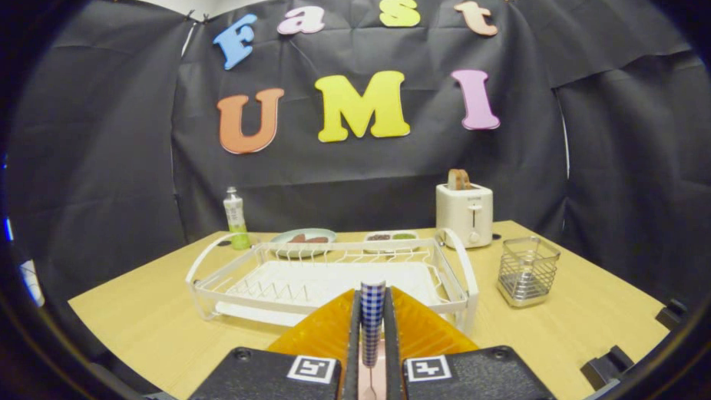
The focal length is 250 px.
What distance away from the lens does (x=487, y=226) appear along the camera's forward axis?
0.55 m

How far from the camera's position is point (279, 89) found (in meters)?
0.87

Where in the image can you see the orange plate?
[317, 332]

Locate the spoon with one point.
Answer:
[372,322]

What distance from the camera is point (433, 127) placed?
85.5 cm

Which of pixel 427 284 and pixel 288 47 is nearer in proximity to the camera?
pixel 427 284

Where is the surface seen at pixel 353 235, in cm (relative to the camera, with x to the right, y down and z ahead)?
(-0.7, 13.6, 82.8)

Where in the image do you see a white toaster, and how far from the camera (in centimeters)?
(465, 213), 55.9 centimeters

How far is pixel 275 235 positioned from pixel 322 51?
2.828 feet

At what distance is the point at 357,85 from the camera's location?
33.91 inches

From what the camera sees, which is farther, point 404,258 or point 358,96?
point 358,96

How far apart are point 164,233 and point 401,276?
1.02 meters

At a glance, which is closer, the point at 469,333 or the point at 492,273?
the point at 469,333

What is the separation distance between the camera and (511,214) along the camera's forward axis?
2.820 feet

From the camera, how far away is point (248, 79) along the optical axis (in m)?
0.86

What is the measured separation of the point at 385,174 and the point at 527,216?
0.63 m

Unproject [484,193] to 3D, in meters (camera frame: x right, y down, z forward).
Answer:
(0.310, -0.016, 0.538)

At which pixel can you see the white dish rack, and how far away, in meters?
(337,280), 0.460 meters

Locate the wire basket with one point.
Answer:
[527,269]

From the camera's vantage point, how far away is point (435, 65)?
83.1cm

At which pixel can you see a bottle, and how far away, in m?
(235, 219), 0.646 m

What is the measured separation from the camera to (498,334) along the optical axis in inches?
9.46

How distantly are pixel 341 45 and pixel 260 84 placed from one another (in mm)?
383
